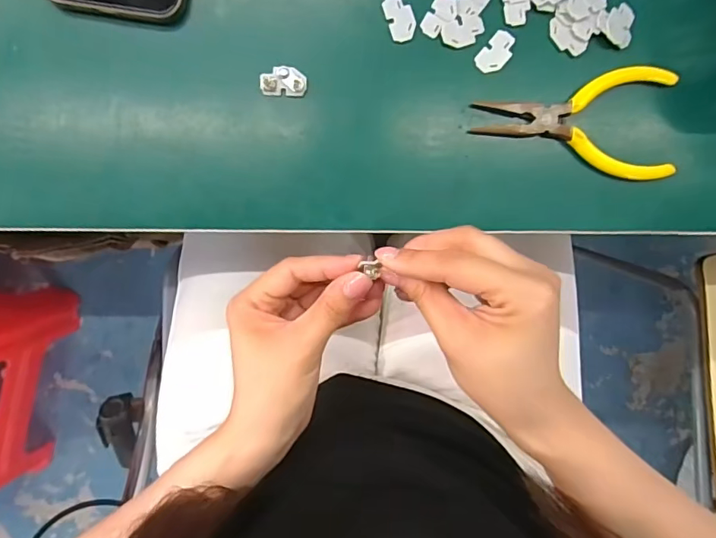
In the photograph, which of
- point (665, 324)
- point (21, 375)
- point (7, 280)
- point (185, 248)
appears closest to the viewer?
point (185, 248)

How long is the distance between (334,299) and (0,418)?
84.7 centimetres

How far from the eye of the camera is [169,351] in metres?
0.51

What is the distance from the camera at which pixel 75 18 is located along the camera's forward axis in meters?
0.28

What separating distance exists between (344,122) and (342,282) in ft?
0.31

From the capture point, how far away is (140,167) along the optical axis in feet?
0.95

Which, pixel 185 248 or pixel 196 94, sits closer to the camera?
pixel 196 94

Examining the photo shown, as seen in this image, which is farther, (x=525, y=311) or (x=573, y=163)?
(x=573, y=163)

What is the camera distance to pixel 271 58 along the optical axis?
28.4 centimetres

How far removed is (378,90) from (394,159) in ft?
0.14

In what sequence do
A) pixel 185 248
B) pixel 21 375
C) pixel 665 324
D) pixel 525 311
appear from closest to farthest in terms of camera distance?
pixel 525 311, pixel 185 248, pixel 21 375, pixel 665 324

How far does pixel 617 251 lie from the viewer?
1071mm

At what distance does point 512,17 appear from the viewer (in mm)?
290

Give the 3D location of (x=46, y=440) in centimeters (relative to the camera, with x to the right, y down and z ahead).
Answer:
(-61.9, 33.8, 101.5)

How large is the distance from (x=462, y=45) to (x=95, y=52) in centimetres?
21.5

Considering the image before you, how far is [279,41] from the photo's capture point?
0.28 m

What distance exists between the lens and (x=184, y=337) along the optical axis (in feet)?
1.65

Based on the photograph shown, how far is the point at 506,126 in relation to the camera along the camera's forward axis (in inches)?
11.37

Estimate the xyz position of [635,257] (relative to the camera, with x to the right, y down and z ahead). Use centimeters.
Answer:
(59.9, -2.6, 108.1)

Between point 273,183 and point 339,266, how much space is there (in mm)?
63

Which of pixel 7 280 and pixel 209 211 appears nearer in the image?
pixel 209 211

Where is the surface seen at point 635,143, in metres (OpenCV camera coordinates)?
(0.171, -0.077, 0.303)

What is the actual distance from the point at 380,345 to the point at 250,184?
10.67 inches
